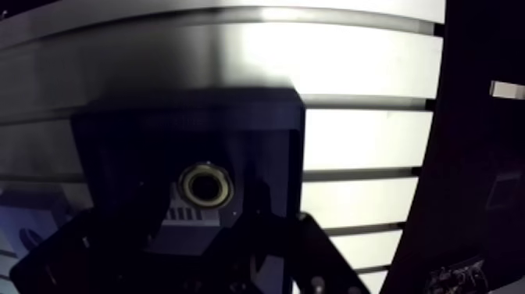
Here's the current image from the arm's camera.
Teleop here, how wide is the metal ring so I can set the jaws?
It's about 3.2 cm across.

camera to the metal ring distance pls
17.1 cm from the camera.

